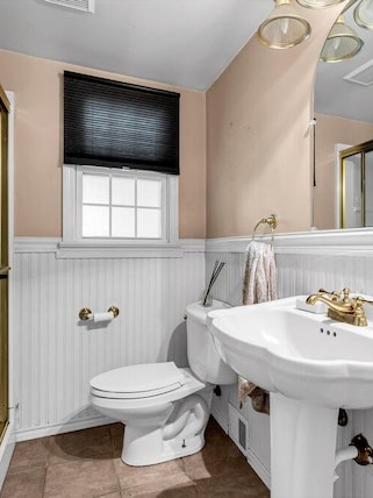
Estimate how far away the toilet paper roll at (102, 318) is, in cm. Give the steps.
Edge pixels: (92, 318), (115, 316)
Actual span ≈ 14.2 cm
Span in the image = √((115 − 92)² + (318 − 316)²) = 23 px
Focal length ≈ 350 px
Distance = focal length × actual span ÷ span in the image = 350 × 14.2 ÷ 23 = 216.1 cm
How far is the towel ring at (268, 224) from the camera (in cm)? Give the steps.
Edge pixels: (270, 214), (270, 242)
Actual span ≈ 13.6 cm
Span in the image = 242 − 214 = 28 px
Distance = focal length × actual span ÷ span in the image = 350 × 13.6 ÷ 28 = 170.0 cm
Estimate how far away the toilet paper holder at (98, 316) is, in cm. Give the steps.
Edge pixels: (78, 315), (119, 313)
Actual span ≈ 25.1 cm
Span in the image = √((119 − 78)² + (315 − 313)²) = 41 px
Distance = focal length × actual span ÷ span in the image = 350 × 25.1 ÷ 41 = 214.3 cm
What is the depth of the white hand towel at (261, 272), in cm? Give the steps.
Edge pixels: (261, 241), (259, 303)
Actual span ≈ 27.2 cm
Span in the image = √((261 − 259)² + (303 − 241)²) = 62 px
Distance = focal length × actual span ÷ span in the image = 350 × 27.2 ÷ 62 = 153.5 cm
